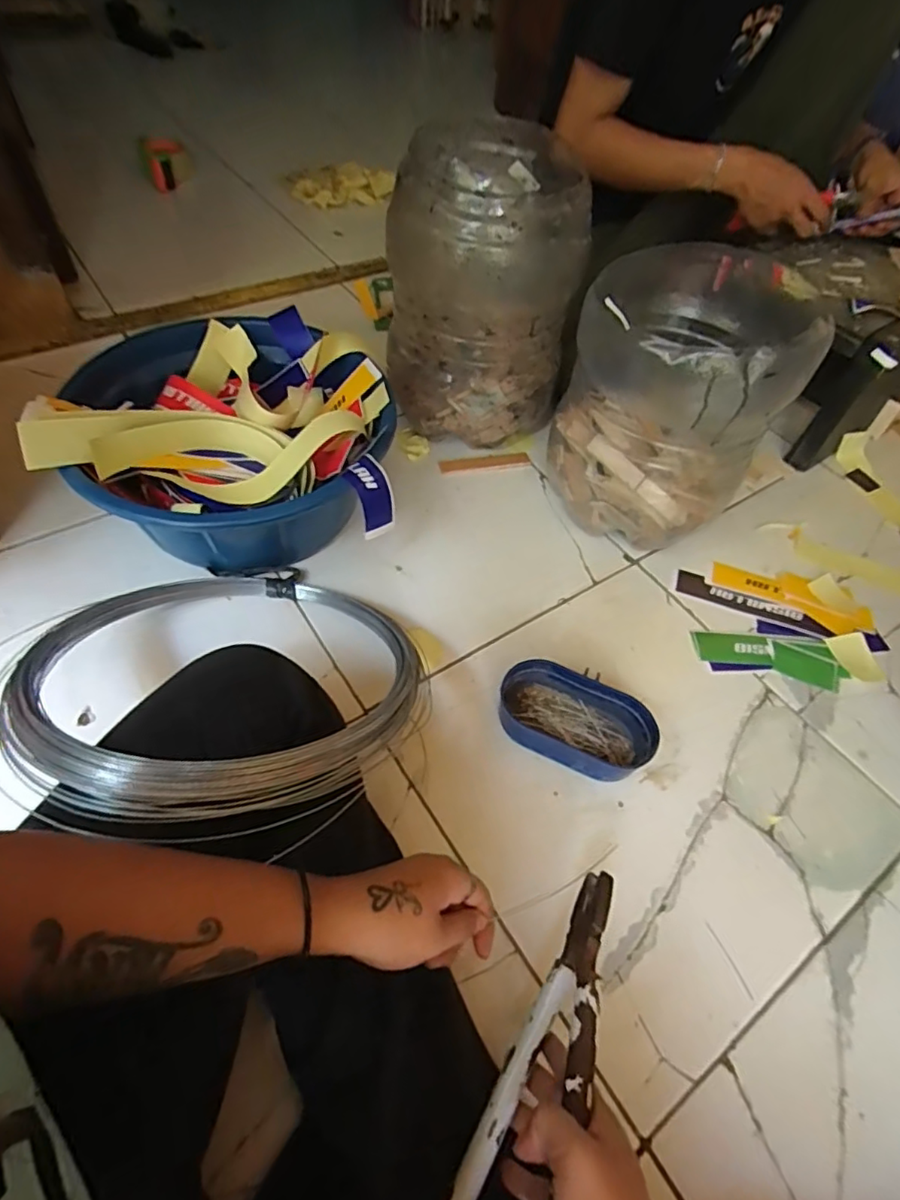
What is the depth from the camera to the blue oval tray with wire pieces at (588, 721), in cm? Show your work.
Opposite edges: (500, 686), (654, 756)
Physical size parallel to the image plane ≈ 17.2 cm
Apparent size = sqrt((654 - 500)^2 + (756 - 686)^2) = 169 px
Focal length ≈ 580 px
Distance = focal length * physical size / apparent size = 580 * 17.2 / 169 = 59.0 cm
